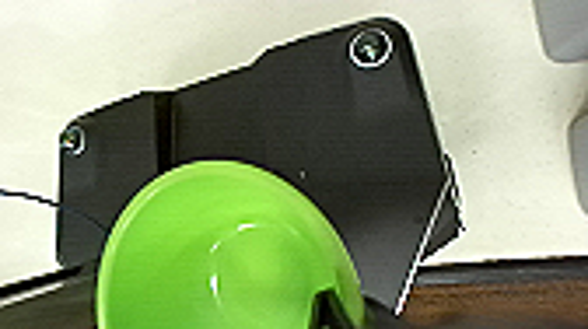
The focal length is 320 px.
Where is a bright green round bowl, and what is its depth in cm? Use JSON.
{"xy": [225, 253], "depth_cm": 16.7}
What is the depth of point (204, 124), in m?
0.552
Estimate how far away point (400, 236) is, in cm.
37.3
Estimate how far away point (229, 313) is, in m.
0.162
